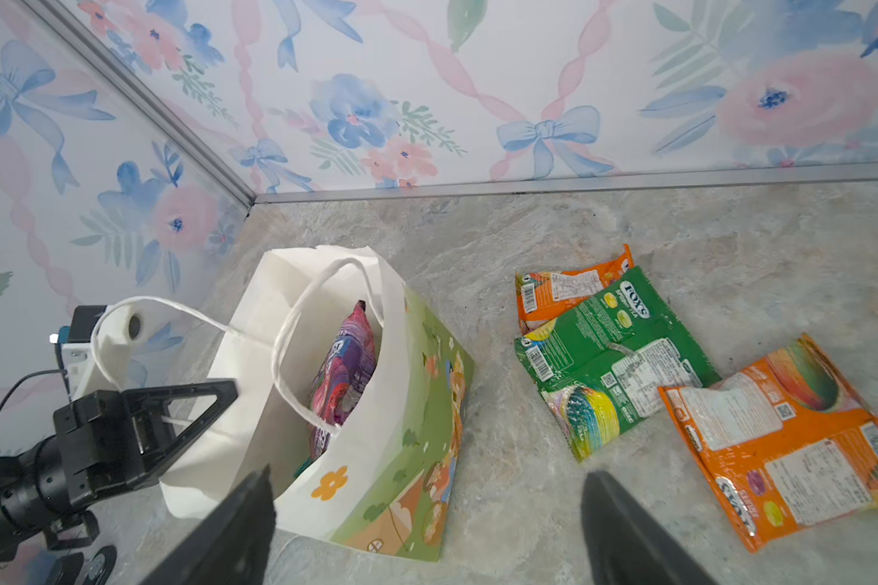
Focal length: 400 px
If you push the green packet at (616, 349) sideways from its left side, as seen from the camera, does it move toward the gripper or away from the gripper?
away from the gripper

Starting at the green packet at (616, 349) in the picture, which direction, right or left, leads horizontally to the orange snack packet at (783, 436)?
right

